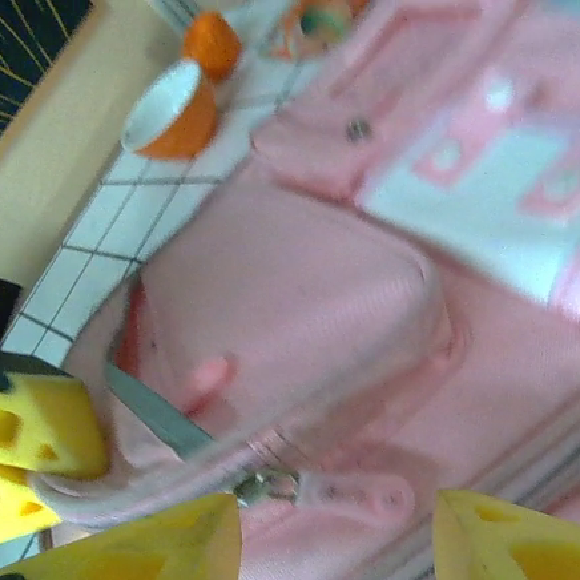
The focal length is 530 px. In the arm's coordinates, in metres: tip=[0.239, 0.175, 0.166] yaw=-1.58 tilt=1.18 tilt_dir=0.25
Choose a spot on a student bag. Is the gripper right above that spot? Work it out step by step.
Student bag: at (295, 293)
Going straight down, the gripper lands at: (465, 577)
Error right in the image ~ -0.037 m
Error up in the image ~ 0.096 m
Image right, in the arm's axes = (cos(yaw), sin(yaw)) = (cos(-1.58), sin(-1.58)) = (-0.009, -1.000)
Image up, in the arm's axes = (-sin(yaw), cos(yaw)) = (1.000, -0.009)
Move = error right * image right + error up * image up = -0.037 * (-0.009, -1.000) + 0.096 * (1.000, -0.009) = (0.096, 0.036) m
New position = tip + move = (0.239, 0.175) + (0.096, 0.036) = (0.335, 0.211) m
Distance to move = sqrt(0.096**2 + 0.036**2) = 0.103 m
Lined up (within 0.02 m)? 0.103 >= 0.02, so no
